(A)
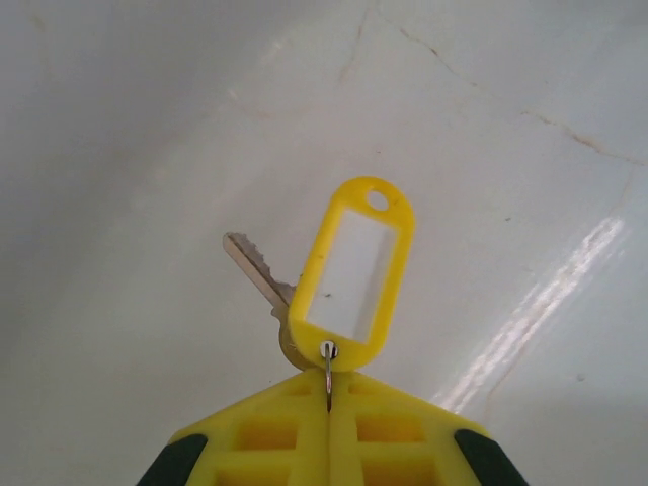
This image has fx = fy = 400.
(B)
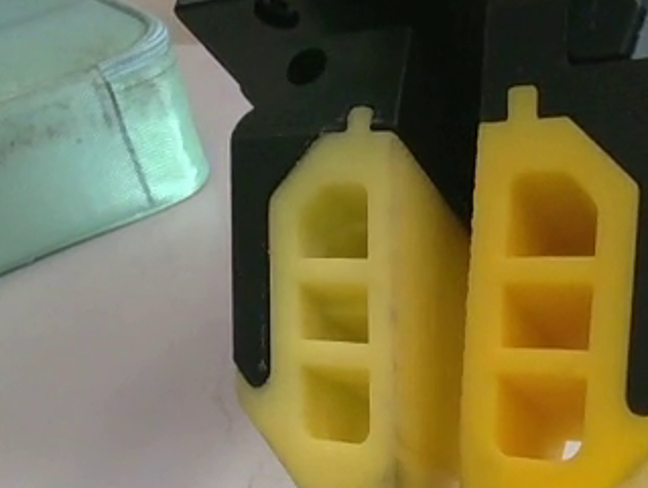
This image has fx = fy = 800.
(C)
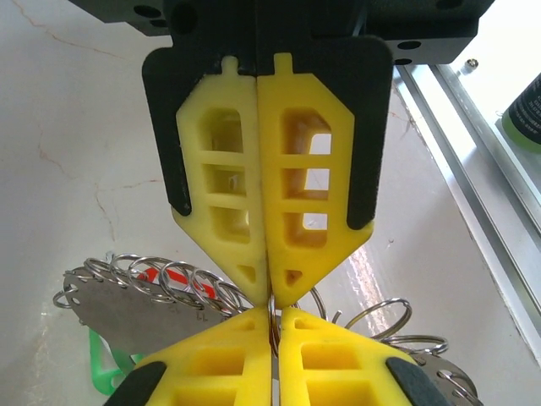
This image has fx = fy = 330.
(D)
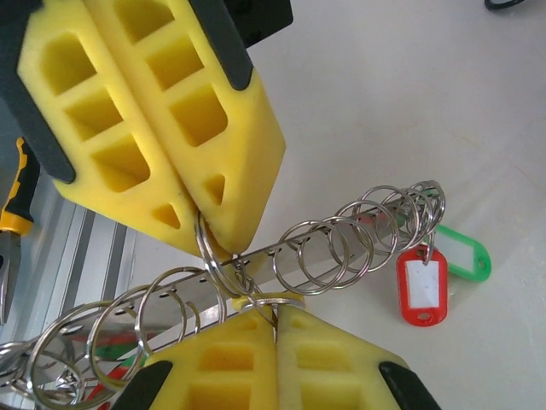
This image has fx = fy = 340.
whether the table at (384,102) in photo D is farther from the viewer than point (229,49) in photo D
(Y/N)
Y.
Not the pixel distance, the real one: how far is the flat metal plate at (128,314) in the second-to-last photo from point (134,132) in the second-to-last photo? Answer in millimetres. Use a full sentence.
Measured in 3D, the distance from the flat metal plate at (128,314) in the second-to-last photo to point (134,132) in the second-to-last photo is 144 millimetres.
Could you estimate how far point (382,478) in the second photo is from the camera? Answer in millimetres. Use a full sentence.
The distance from the camera to point (382,478) in the second photo comes out to 99 millimetres.
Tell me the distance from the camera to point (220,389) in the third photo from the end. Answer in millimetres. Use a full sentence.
Point (220,389) in the third photo from the end lies at roughly 331 millimetres from the camera.
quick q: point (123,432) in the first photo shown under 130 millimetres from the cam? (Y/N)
N.
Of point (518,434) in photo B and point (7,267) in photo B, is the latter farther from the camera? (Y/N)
Y.
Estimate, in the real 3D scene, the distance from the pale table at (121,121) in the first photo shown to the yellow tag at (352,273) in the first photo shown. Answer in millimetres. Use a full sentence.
The pale table at (121,121) in the first photo shown and the yellow tag at (352,273) in the first photo shown are 155 millimetres apart.
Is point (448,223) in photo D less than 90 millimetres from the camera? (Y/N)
N.
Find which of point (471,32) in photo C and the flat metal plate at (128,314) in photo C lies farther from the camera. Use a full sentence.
Comparing how far point (471,32) in photo C and the flat metal plate at (128,314) in photo C are from the camera, the farther is the flat metal plate at (128,314) in photo C.
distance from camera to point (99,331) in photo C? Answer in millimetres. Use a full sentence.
Seen from the camera, point (99,331) in photo C lies at a depth of 135 millimetres.
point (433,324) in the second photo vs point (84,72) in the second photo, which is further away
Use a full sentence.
Comparing how far point (433,324) in the second photo and point (84,72) in the second photo are from the camera, the farther is point (84,72) in the second photo.
